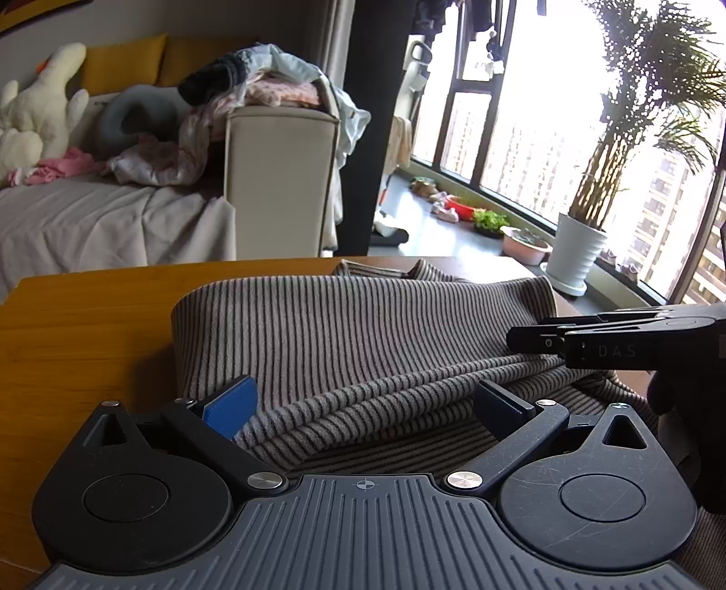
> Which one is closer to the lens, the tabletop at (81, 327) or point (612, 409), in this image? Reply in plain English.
The nearer one is point (612, 409).
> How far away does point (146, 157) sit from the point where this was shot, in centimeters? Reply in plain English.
It's roughly 68 centimetres from the lens.
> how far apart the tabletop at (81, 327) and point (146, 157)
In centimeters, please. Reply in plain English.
They're about 72 centimetres apart.
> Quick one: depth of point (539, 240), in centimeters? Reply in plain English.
Its depth is about 210 centimetres.
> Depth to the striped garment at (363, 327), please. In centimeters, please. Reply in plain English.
17 centimetres from the camera.
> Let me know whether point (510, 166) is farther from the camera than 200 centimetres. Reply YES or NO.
YES.
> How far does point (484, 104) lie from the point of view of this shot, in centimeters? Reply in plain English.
Around 261 centimetres.
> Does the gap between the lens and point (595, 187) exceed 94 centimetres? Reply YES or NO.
YES.
